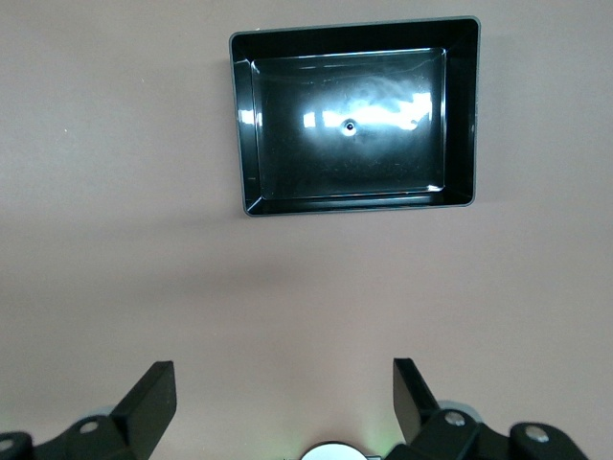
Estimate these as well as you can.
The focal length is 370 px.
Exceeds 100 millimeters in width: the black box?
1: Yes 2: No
1: Yes
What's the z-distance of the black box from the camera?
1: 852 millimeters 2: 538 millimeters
2: 538 millimeters
